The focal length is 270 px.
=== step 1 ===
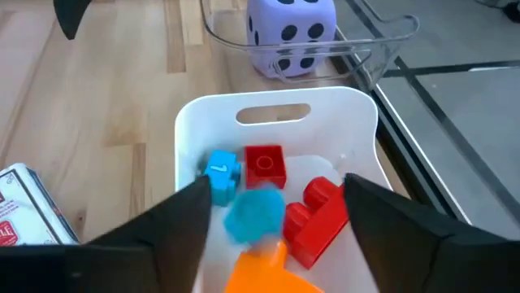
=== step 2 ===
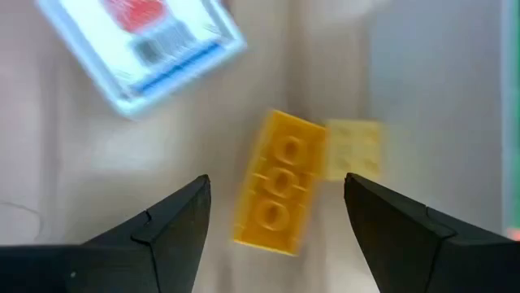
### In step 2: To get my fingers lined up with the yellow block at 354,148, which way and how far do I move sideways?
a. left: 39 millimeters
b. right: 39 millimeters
b

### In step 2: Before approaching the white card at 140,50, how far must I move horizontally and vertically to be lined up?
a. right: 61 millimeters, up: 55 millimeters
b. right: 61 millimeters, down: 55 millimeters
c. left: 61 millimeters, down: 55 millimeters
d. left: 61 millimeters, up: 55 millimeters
d

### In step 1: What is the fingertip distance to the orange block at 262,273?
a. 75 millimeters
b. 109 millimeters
a

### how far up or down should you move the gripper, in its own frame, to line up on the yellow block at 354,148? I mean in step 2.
up: 7 millimeters

